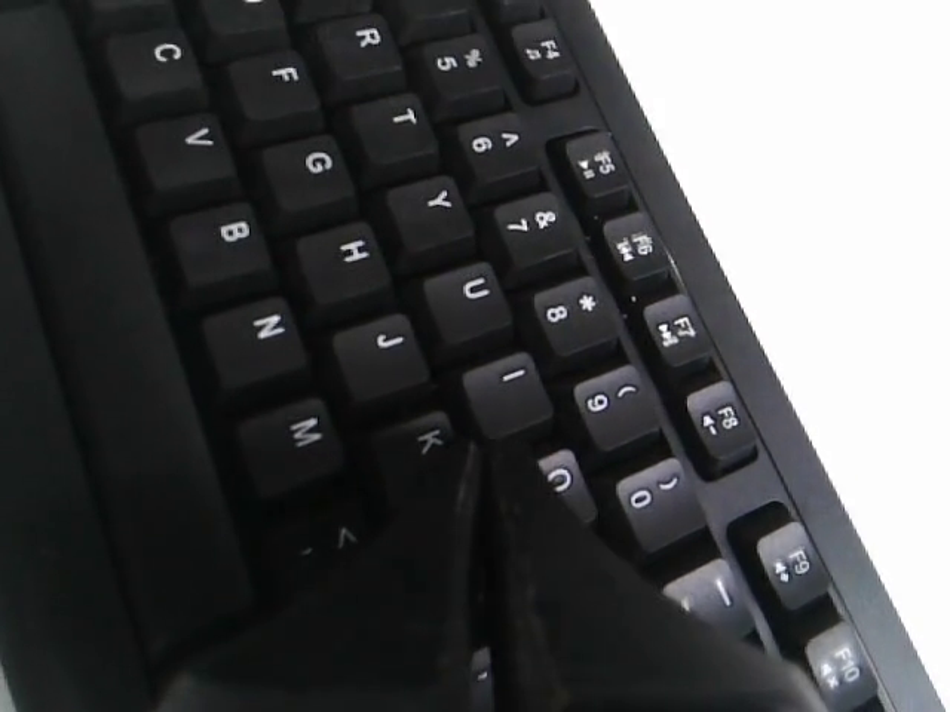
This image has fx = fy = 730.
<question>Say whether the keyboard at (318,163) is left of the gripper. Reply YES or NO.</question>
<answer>YES</answer>
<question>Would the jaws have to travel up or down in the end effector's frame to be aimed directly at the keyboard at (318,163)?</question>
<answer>up</answer>
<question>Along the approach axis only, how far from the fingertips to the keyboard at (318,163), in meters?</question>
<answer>about 0.040 m</answer>
